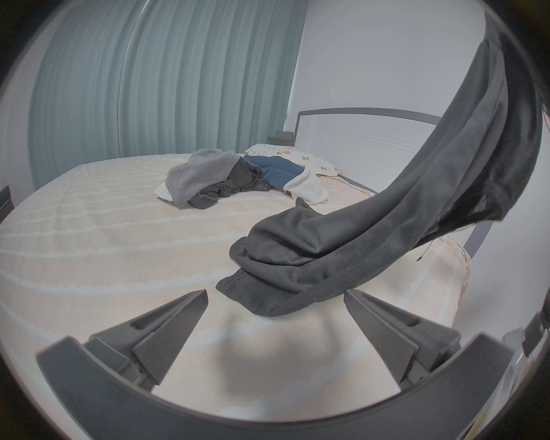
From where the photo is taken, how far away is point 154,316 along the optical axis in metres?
0.050

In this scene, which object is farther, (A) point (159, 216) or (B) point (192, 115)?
(B) point (192, 115)

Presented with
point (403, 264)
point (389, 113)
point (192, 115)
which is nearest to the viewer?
point (403, 264)

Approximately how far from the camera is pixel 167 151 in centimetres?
115.6

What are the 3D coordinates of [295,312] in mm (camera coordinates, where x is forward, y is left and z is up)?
(153, -24, -107)

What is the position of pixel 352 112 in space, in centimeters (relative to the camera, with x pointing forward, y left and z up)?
(70.6, -46.5, 64.0)

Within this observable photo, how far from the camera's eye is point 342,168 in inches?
32.99

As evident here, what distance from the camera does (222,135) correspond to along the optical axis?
4.303ft

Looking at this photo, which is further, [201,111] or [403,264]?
[201,111]

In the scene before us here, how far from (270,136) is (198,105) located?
32.71 inches

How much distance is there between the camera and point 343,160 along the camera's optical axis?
82.4 centimetres

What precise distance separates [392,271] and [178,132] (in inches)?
66.89

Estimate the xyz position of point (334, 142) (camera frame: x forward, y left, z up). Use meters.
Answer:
(0.866, -0.392, 0.503)

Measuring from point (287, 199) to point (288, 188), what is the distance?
0.033m

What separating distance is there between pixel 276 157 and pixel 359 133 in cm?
58.9

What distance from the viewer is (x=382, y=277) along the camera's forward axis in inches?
8.32

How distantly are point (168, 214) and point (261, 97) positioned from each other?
1590 millimetres

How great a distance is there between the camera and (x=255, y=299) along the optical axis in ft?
0.518

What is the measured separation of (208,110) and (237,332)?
1.622 m

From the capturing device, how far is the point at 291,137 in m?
1.336

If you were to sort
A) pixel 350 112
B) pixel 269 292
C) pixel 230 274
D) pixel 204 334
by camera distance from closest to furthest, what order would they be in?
pixel 204 334 → pixel 269 292 → pixel 230 274 → pixel 350 112

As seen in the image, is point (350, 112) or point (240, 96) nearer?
point (350, 112)

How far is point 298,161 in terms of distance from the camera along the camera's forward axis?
0.758 meters
